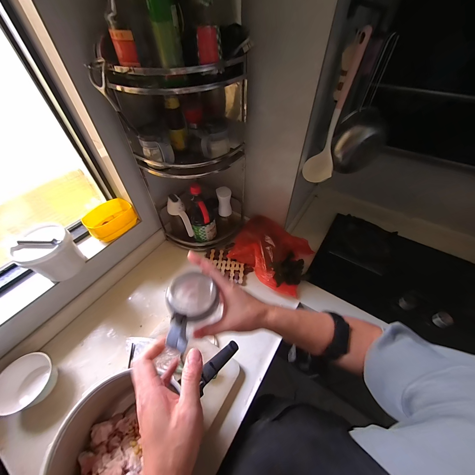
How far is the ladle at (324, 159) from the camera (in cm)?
59.4
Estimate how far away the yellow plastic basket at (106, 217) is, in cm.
71.1
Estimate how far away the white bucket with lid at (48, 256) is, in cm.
59.0
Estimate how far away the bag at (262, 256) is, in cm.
76.5
